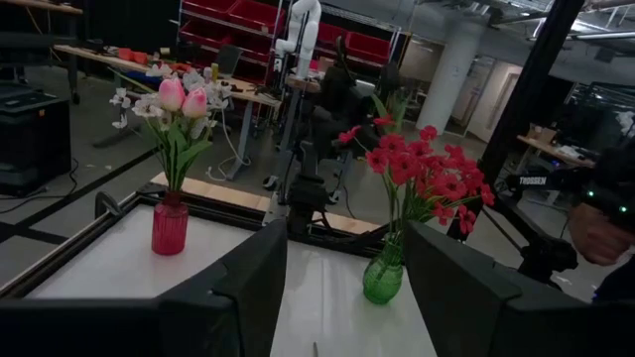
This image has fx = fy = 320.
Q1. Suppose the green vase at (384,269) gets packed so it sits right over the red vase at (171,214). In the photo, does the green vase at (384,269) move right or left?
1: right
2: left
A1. 2

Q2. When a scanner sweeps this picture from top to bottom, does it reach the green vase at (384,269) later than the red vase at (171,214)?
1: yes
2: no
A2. 1

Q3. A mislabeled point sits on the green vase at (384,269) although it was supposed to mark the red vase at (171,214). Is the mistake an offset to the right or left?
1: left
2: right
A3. 2

